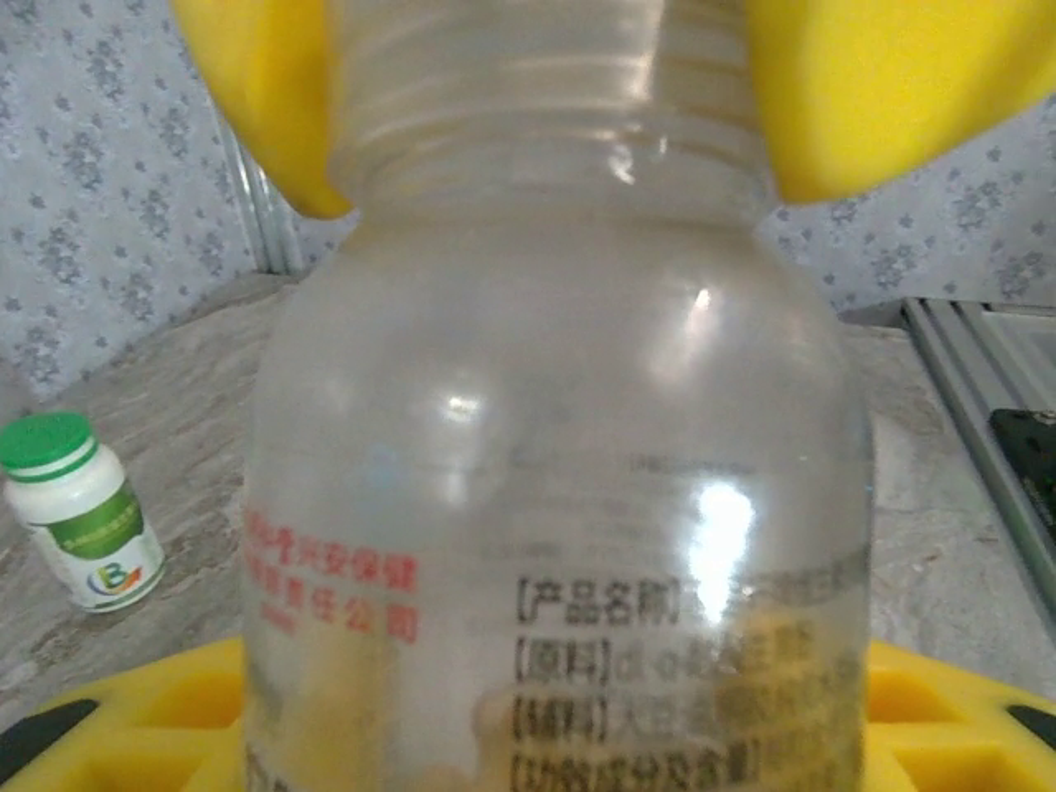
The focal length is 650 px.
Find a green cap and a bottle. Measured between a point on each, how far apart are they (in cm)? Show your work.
Green cap: pixel (42, 438), depth: about 31.4 cm
Bottle: pixel (68, 490), depth: about 31.4 cm
Difference across the image: about 2.9 cm
Depth difference = 31.4 - 31.4 = 0.0 cm
Distance = sqrt(difference across the image^2 + depth difference^2) = sqrt(2.9^2 + 0.0^2) = 2.9 cm
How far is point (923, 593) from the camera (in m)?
0.355
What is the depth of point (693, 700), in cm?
4.4
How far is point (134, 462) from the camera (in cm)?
46.7
